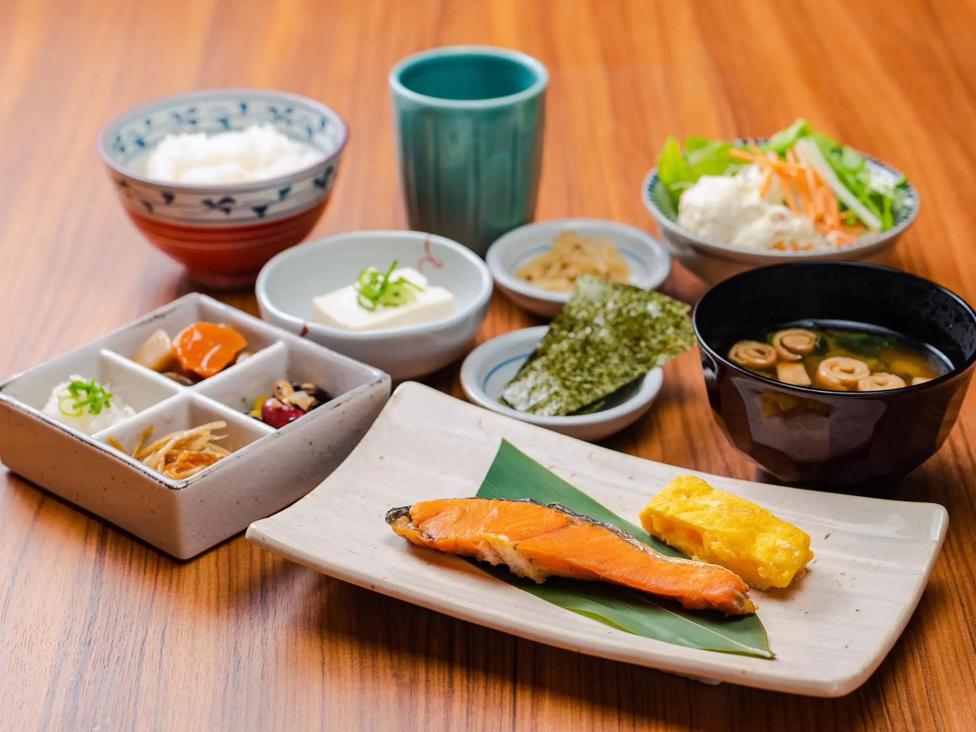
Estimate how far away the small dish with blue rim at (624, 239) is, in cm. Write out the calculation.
Edge pixels: (494, 282), (655, 239)
Physical span ≈ 8.6 cm
Apparent span = √((655 − 494)² + (282 − 239)²) = 167 px
Focal length ≈ 1380 px
Depth = focal length × physical span / apparent span = 1380 × 8.6 / 167 = 71.1 cm
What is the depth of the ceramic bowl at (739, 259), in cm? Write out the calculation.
Edge pixels: (650, 216), (919, 198)
Physical span ≈ 12.8 cm
Apparent span = √((919 − 650)² + (216 − 198)²) = 270 px
Depth = focal length × physical span / apparent span = 1380 × 12.8 / 270 = 65.4 cm
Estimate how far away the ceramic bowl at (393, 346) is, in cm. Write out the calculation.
Edge pixels: (255, 296), (491, 296)
Physical span ≈ 11.4 cm
Apparent span = 491 − 255 = 236 px
Depth = focal length × physical span / apparent span = 1380 × 11.4 / 236 = 66.7 cm
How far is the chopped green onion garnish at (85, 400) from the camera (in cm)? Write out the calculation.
Edge pixels: (58, 398), (112, 398)
Physical span ≈ 2.2 cm
Apparent span = 112 − 58 = 54 px
Depth = focal length × physical span / apparent span = 1380 × 2.2 / 54 = 56.2 cm
